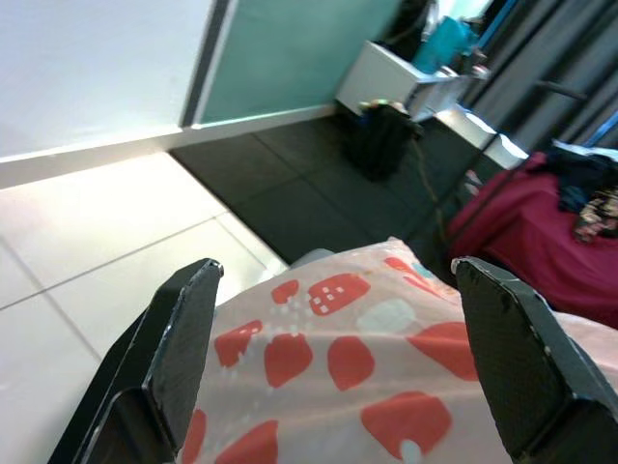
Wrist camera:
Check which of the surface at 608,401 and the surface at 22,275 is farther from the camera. the surface at 22,275
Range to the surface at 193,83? about 1439 mm
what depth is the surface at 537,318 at about 77 mm
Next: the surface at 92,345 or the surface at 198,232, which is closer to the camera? the surface at 92,345
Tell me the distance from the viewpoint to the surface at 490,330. about 90 mm
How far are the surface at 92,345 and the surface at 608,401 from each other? about 1088 mm
